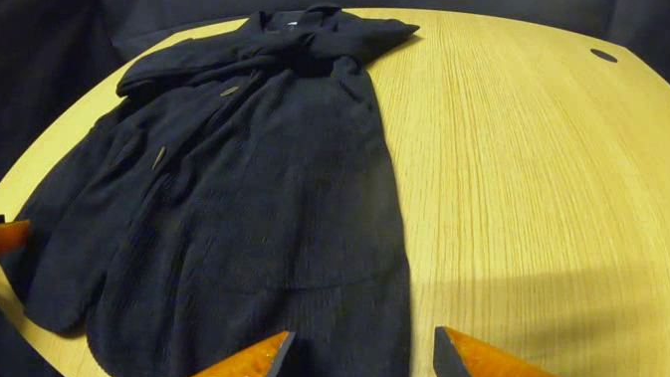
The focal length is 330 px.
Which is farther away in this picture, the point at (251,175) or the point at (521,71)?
the point at (521,71)
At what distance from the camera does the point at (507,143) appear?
223 mm
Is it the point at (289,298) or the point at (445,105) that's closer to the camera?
the point at (289,298)
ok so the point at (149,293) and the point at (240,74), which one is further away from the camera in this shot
the point at (240,74)
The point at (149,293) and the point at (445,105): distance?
275 mm
